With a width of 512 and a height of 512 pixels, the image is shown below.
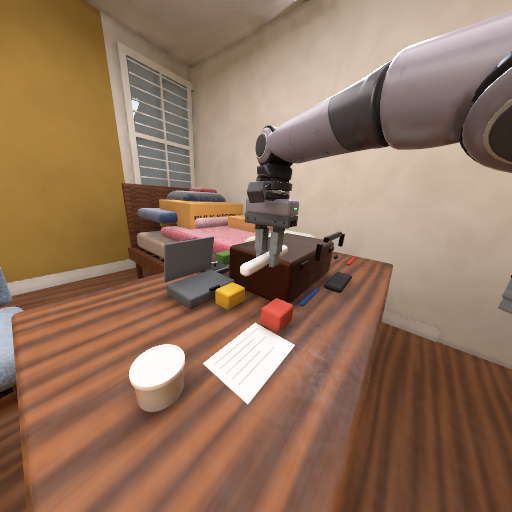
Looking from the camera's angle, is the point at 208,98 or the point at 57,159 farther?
the point at 208,98

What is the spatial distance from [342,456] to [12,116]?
307.8 cm

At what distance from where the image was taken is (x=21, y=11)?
61.49 inches

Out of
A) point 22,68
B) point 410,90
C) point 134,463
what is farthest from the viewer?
point 22,68

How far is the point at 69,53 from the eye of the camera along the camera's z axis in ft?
5.94

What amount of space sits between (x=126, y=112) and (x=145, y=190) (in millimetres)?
988

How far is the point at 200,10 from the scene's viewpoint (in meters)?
1.82

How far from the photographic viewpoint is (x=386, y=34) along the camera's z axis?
55.65 inches

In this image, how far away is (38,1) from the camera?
1613mm

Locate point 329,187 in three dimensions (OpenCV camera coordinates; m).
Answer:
(0.744, -0.693, 1.883)

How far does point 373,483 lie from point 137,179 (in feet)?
10.77

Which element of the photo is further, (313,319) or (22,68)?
(22,68)

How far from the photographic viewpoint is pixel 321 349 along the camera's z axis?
503mm

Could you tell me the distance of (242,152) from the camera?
2.44 m

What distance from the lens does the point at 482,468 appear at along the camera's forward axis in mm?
837

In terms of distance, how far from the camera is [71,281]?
7.235 feet

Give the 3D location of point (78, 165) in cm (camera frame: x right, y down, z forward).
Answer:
(-194.2, -99.0, 203.5)

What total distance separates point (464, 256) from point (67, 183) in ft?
12.25

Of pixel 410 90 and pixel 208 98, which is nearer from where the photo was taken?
pixel 410 90

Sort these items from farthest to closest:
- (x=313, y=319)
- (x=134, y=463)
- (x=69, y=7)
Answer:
(x=69, y=7) → (x=313, y=319) → (x=134, y=463)

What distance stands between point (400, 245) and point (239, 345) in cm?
176.0

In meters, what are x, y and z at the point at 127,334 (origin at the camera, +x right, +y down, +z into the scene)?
(-0.354, 0.216, 0.513)

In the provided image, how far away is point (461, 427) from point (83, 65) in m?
4.14
